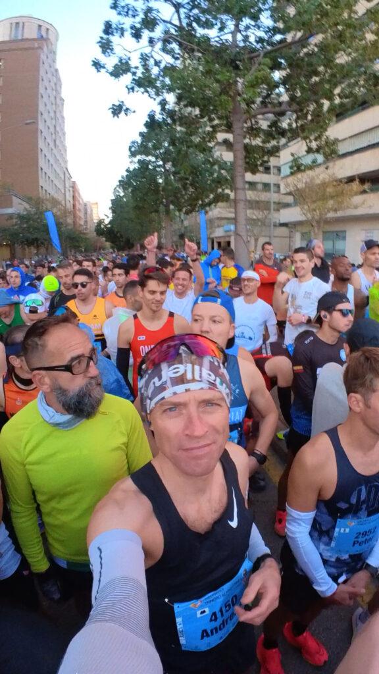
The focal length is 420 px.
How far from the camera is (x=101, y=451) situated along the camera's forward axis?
2.03 meters

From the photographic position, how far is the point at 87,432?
205cm

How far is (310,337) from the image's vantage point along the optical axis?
348 cm

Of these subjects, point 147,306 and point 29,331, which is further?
point 147,306

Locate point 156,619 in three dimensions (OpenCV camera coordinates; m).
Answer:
(-0.12, 1.04, 1.53)

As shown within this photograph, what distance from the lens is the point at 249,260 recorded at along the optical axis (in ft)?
39.2

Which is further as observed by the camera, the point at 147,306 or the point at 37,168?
the point at 37,168

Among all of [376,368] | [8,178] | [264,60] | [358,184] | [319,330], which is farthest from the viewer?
[8,178]

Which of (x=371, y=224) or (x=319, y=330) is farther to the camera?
(x=371, y=224)

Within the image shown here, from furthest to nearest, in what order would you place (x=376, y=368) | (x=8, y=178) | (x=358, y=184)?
(x=8, y=178) → (x=358, y=184) → (x=376, y=368)

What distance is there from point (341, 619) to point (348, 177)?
39.7 m

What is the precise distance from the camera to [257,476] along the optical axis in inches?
164

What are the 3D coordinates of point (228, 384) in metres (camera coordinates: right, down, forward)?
(0.15, 0.18, 1.63)

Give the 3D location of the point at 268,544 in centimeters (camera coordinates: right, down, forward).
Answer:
(62, 162, 327)

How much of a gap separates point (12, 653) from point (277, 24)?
12.3 m

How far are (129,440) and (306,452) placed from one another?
0.89 m

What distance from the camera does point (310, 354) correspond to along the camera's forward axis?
3.41 m

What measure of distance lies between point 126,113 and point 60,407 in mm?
10961

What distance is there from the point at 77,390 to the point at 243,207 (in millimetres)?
10592

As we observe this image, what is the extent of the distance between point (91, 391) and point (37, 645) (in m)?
1.01

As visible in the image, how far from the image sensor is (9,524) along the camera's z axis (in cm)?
249

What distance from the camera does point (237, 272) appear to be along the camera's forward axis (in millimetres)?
8898

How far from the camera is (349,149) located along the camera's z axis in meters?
35.8
